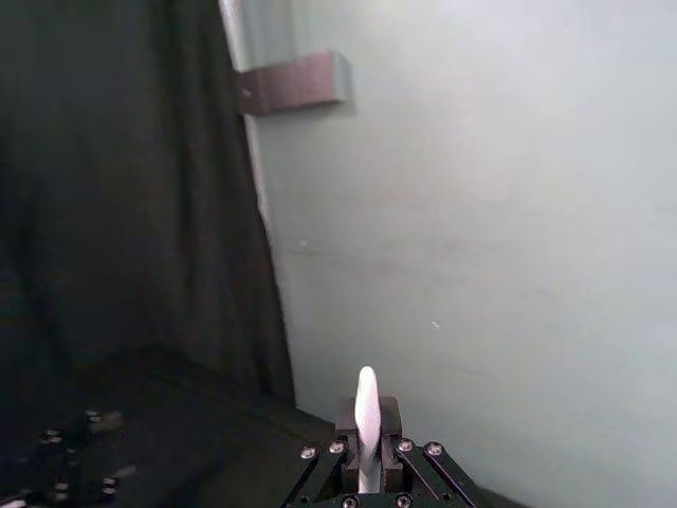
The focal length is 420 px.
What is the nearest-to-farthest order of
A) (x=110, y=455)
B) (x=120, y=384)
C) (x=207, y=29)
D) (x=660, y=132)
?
1. (x=660, y=132)
2. (x=110, y=455)
3. (x=120, y=384)
4. (x=207, y=29)

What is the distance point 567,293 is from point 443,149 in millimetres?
310

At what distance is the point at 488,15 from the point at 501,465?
0.81m

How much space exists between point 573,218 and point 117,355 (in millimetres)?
926

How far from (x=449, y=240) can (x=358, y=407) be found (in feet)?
2.12

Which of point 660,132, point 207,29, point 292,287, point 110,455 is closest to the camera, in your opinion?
point 660,132

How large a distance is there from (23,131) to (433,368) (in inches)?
34.78

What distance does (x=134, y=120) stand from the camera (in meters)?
0.83

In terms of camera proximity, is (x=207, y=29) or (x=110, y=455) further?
(x=207, y=29)

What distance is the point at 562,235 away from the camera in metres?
0.65

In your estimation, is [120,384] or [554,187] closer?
[554,187]

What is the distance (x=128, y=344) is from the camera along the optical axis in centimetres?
92.7

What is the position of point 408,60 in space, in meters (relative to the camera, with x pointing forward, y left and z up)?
(0.699, -0.120, 0.327)

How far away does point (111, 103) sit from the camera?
80.2 cm

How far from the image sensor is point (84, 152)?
0.79m

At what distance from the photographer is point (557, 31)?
0.57 metres

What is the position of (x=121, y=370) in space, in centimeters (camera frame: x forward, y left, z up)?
(84.0, 44.0, -23.6)

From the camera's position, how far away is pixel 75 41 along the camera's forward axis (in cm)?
74.6

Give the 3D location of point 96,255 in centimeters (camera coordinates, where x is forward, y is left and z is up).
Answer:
(84.6, 49.2, -0.2)

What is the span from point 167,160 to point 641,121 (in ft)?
2.74

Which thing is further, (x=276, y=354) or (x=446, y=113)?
(x=276, y=354)

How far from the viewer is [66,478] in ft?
1.39

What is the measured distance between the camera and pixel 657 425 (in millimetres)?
645
